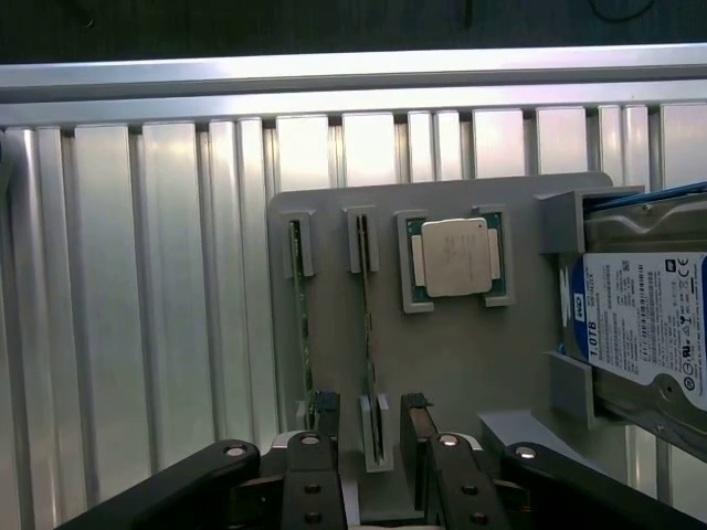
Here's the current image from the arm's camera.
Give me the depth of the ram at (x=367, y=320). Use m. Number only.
0.243
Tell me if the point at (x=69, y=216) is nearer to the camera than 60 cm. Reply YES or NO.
YES
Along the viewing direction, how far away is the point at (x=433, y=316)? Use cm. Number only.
25.9
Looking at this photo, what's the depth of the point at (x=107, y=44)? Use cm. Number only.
107.5
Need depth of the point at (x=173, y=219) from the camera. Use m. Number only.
0.260
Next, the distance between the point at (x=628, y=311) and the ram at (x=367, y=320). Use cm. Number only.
12.7
